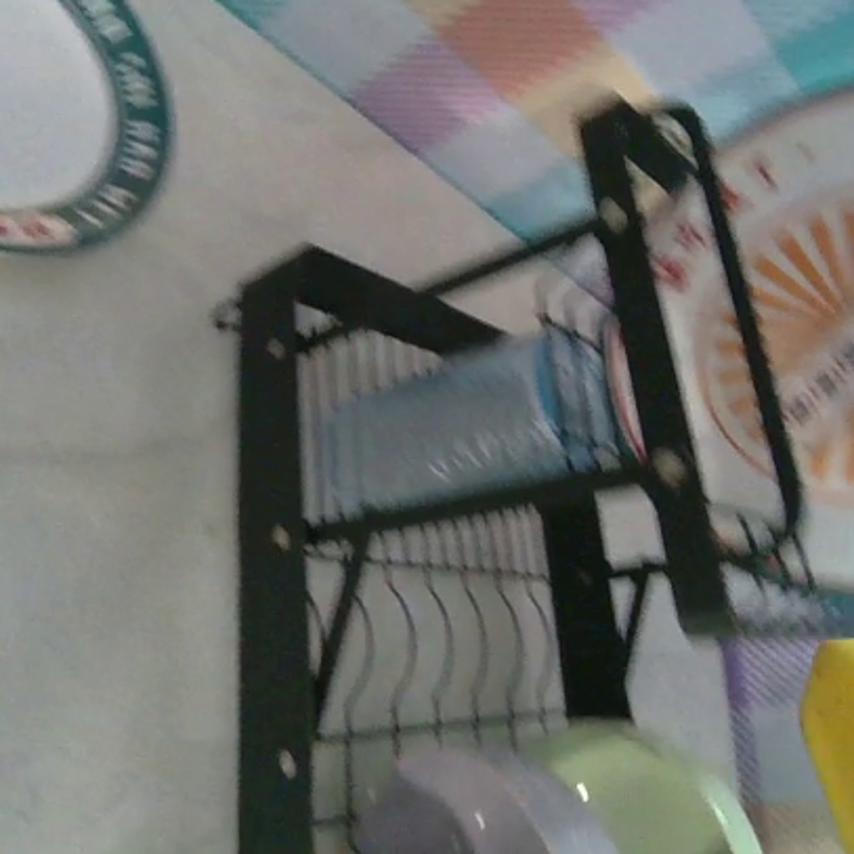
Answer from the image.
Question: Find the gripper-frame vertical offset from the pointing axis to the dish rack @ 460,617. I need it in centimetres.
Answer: Go 28.6 cm down.

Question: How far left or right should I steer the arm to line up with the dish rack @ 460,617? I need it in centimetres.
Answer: It's 4.9 cm to the right.

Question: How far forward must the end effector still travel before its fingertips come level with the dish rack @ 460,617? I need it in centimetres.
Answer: Approximately 32.4 cm.

